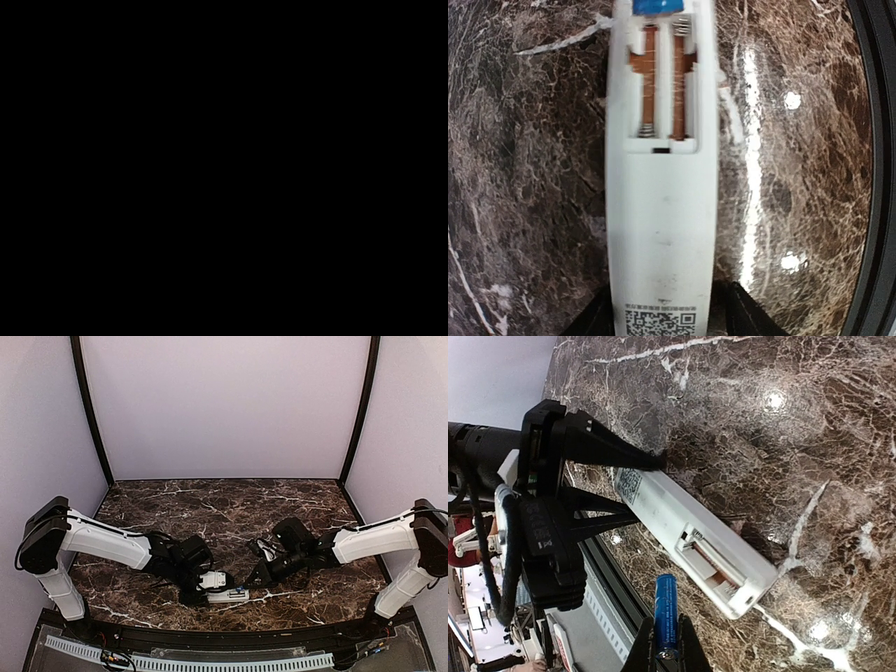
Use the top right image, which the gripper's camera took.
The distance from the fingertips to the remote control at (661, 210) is 0.045 meters.
